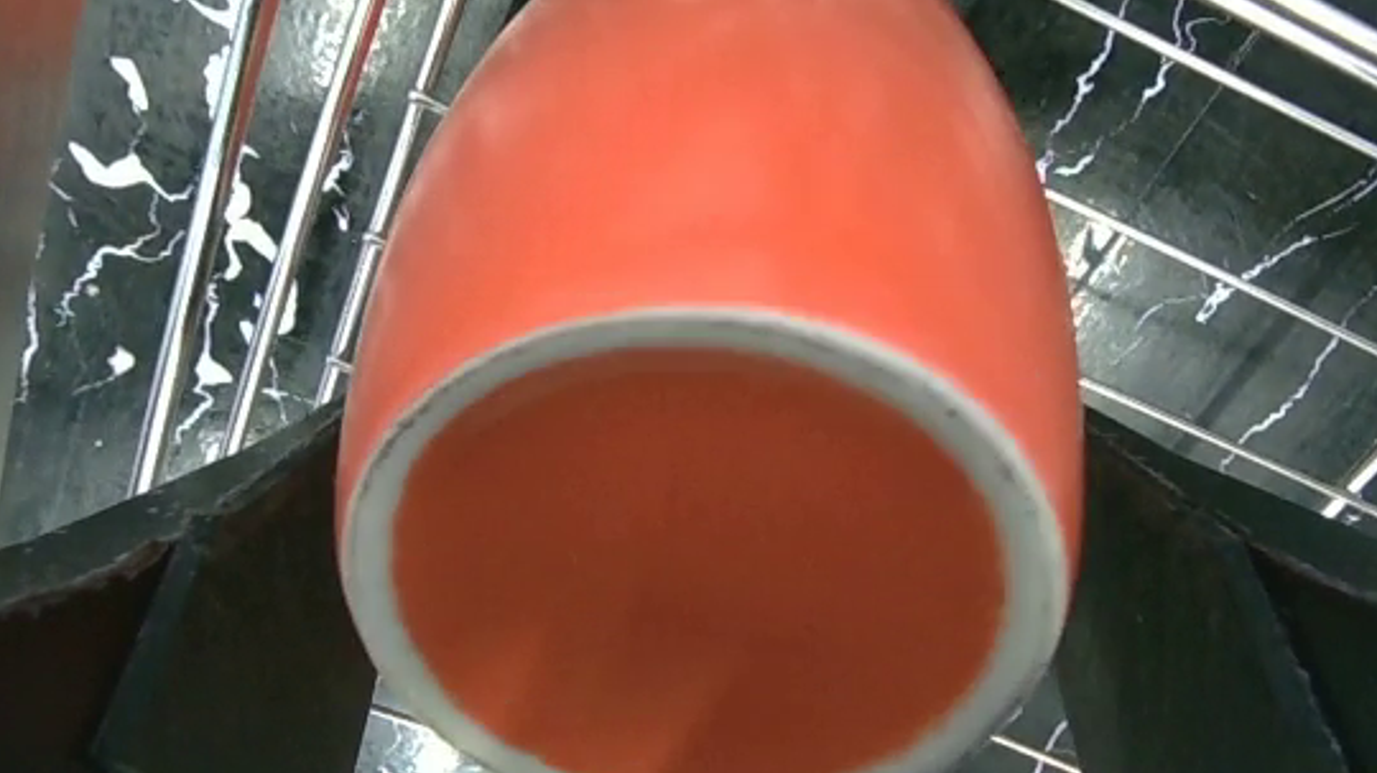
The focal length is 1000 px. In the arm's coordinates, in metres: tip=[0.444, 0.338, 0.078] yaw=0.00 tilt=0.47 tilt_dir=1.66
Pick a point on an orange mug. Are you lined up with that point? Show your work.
Orange mug: pixel (712, 445)
Where the gripper would land: (707, 396)
Error right in the picture ≈ 0.005 m
Error up in the picture ≈ 0.033 m (measured parallel to the ground, though from here the point appears below the landing spot)
Picture right, in the arm's axes = (cos(yaw), sin(yaw)) = (cos(0.00), sin(0.00)) = (1.000, 0.000)
Picture up, in the arm's axes = (-sin(yaw), cos(yaw)) = (0.000, 1.000)
Move = error right × picture right + error up × picture up = 0.005 × (1.000, 0.000) + 0.033 × (0.000, 1.000) = (0.005, 0.033) m
Goal = tip + move = (0.444, 0.338) + (0.005, 0.033) = (0.449, 0.371) m
Length of the move = √(0.005² + 0.033²) = 0.033 m
Lined up (within 0.02 m)? 0.033 ≥ 0.02, so no
